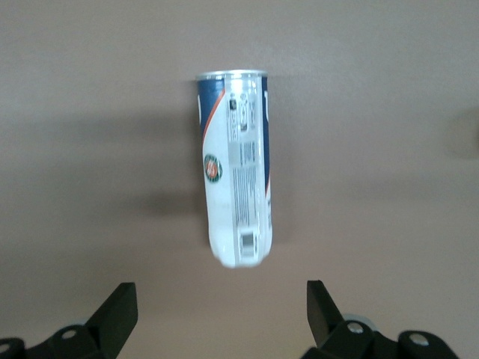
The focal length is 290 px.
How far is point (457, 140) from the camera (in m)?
0.359
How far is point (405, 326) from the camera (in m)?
0.436
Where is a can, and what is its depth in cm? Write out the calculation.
Position in the image: (236, 164)
Endpoints: (231, 70), (243, 267)
Apparent size = √((243 - 231)² + (267 - 70)²) = 197 px
Actual size ≈ 21.0 cm
Depth = focal length · actual size / apparent size = 290 · 21.0 / 197 = 30.9 cm
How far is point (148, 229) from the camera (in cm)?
38.0
